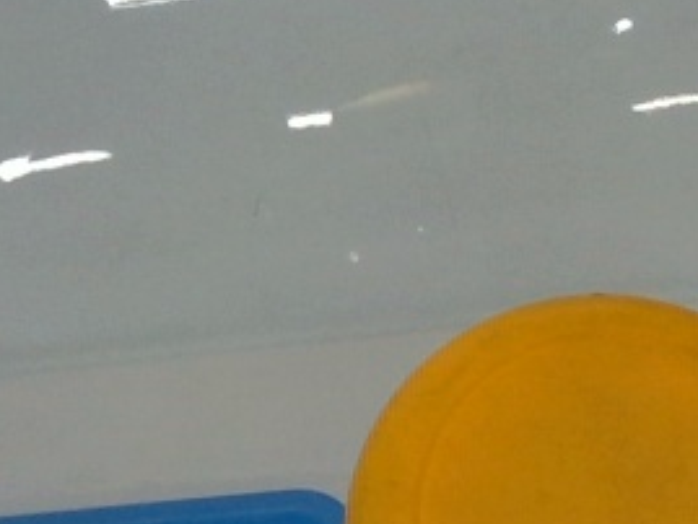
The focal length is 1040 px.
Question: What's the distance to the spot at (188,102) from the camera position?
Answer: The camera is 64.4 cm from the spot at (188,102).

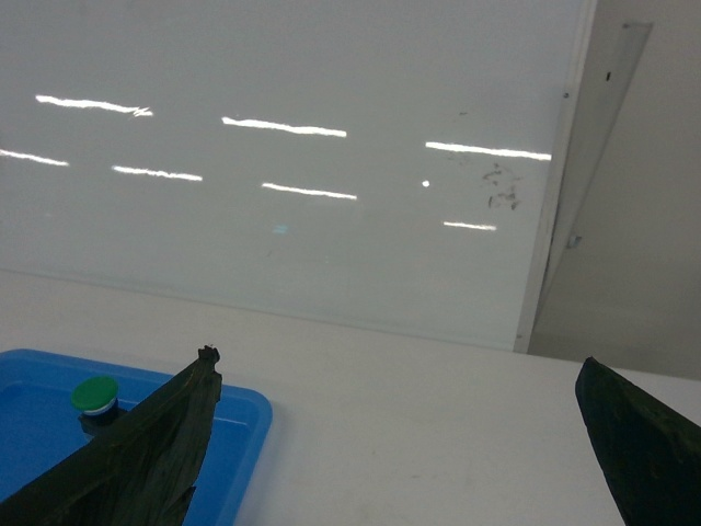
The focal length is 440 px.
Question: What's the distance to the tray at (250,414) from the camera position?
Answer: The camera is 45.5 cm from the tray at (250,414).

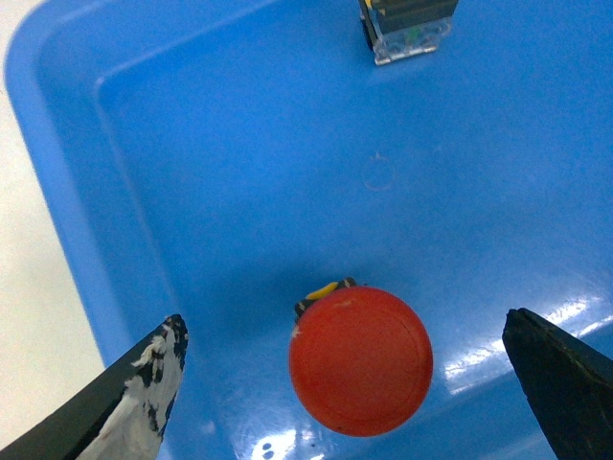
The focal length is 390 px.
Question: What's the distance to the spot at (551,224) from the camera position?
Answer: The camera is 18.0 cm from the spot at (551,224).

